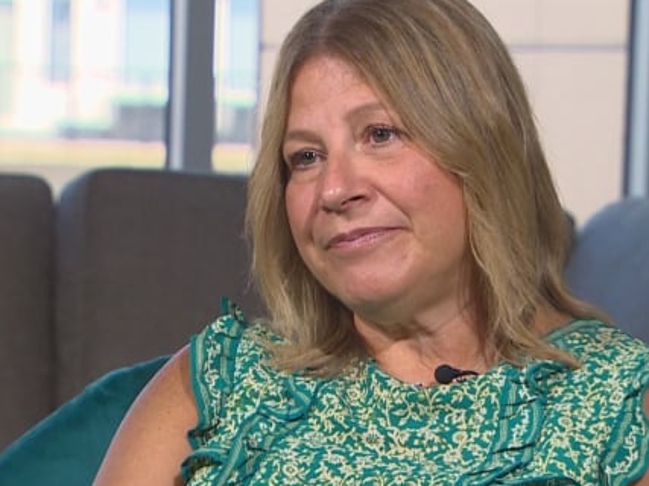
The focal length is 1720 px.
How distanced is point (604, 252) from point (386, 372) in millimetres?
2048

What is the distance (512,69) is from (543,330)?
25cm

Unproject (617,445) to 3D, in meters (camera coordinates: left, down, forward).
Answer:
(-0.26, 0.18, 1.52)

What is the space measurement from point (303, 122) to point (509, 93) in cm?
20

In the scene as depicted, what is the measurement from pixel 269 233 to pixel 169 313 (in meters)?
1.76

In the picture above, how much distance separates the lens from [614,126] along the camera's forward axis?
5.12 meters

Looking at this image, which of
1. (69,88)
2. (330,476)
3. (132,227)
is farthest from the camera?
(69,88)

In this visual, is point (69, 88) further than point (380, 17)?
Yes

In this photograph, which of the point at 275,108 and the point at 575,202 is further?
the point at 575,202

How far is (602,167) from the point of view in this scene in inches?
202

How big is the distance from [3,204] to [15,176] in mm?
67

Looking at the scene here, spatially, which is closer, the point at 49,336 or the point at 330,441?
the point at 330,441

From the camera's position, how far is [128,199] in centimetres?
353

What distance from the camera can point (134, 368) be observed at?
181 centimetres

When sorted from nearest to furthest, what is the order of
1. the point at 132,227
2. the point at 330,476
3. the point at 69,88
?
the point at 330,476, the point at 132,227, the point at 69,88

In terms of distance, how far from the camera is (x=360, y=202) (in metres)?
1.64

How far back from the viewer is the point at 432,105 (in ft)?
5.31

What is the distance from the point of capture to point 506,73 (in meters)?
1.66

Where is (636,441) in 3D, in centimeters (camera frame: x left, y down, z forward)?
(-27, 17, 152)

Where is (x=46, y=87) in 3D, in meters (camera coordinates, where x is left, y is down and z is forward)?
(0.80, -0.45, 4.93)

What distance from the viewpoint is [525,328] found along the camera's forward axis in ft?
5.44

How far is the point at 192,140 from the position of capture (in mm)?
4833

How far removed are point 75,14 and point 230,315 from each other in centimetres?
328
